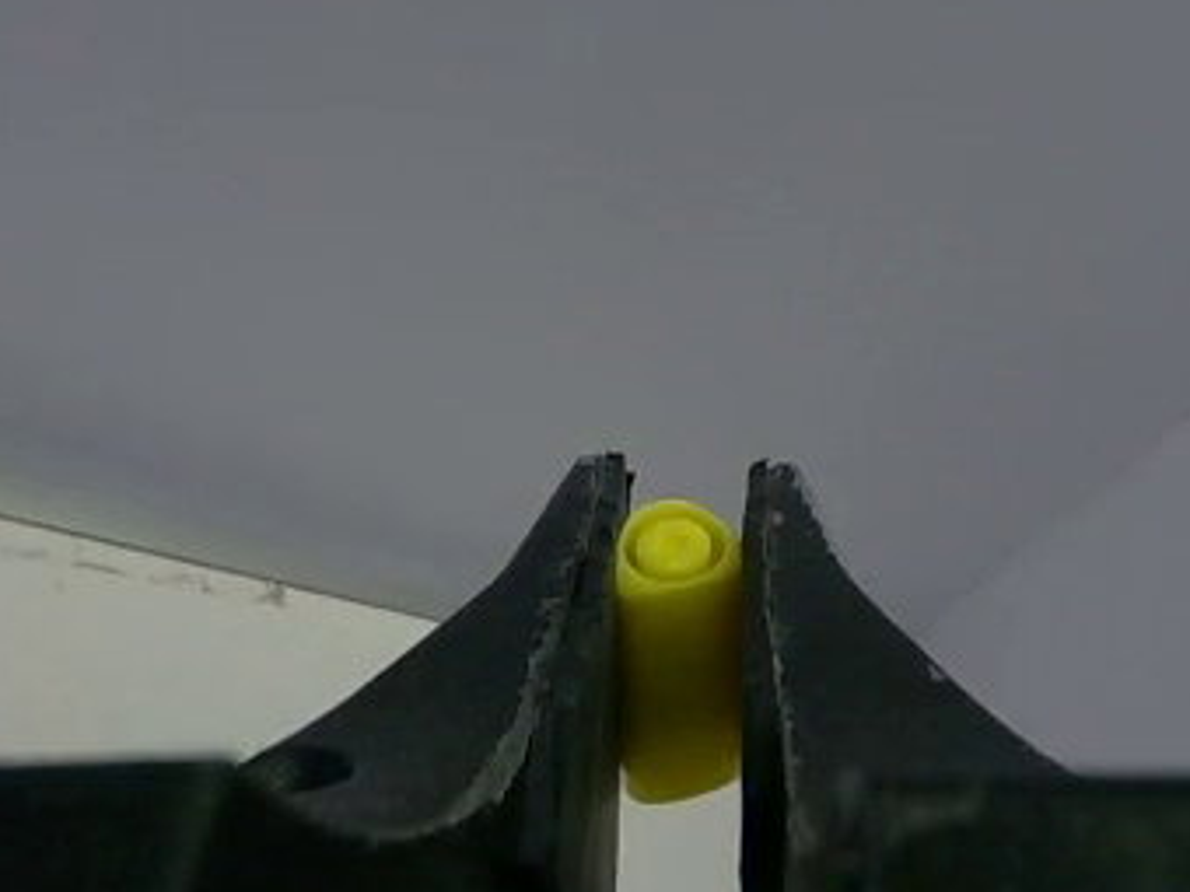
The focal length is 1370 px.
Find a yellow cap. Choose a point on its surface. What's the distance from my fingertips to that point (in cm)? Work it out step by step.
Where the fingertips would meet: pixel (715, 495), depth ≈ 14.8 cm
Yellow cap: pixel (673, 554), depth ≈ 12.2 cm
Forward = object depth - fingertip depth = 12.2 - 14.8 = -2.6 cm
Right of the fingertips ≈ -0.2 cm
Down from the fingertips ≈ 0.1 cm
Total distance = sqrt(forward^2 + right^2 + down^2) = sqrt((-2.6)^2 + (-0.2)^2 + 0.1^2) = 2.6 cm
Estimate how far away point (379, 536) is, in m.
0.701
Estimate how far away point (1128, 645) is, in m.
0.897
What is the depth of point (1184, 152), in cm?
72.7
